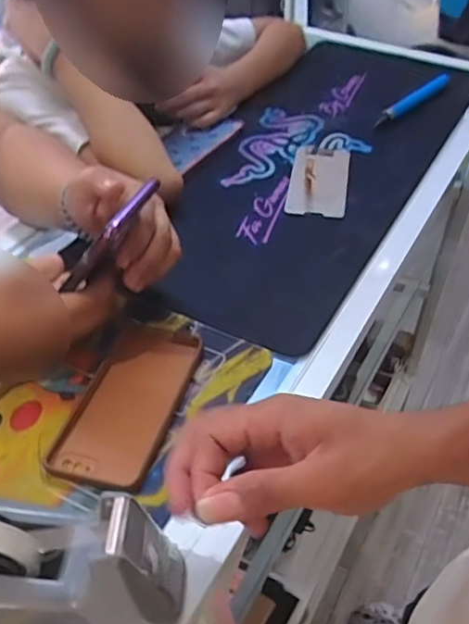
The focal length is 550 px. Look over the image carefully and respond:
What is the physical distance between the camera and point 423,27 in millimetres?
2344

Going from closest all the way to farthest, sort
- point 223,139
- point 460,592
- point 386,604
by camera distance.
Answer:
point 460,592 → point 223,139 → point 386,604

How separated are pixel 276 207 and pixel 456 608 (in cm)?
46.2

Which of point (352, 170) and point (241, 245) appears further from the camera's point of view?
point (352, 170)

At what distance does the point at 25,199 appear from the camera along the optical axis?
593mm

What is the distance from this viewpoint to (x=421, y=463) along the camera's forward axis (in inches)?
11.62

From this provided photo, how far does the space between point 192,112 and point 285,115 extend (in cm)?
13.6

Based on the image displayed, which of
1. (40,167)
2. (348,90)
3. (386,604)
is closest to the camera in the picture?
(40,167)

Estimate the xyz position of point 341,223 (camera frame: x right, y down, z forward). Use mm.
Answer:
(125, -101, 641)

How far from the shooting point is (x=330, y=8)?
5.921 ft

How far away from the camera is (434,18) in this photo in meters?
2.266

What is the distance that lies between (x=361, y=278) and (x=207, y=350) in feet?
0.630

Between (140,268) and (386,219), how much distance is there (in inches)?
13.05

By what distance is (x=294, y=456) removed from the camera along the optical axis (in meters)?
0.286

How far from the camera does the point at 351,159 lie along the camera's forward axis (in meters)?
0.729

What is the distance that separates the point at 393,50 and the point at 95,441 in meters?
0.880

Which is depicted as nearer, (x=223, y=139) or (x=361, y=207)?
(x=361, y=207)

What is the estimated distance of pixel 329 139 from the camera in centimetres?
76.7

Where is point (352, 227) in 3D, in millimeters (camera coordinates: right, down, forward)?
(138, -97, 641)

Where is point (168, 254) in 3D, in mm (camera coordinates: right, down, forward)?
(-54, -46, 470)

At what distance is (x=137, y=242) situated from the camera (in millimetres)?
444

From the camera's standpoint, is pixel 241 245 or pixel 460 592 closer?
pixel 460 592

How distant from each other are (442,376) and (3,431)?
1669mm
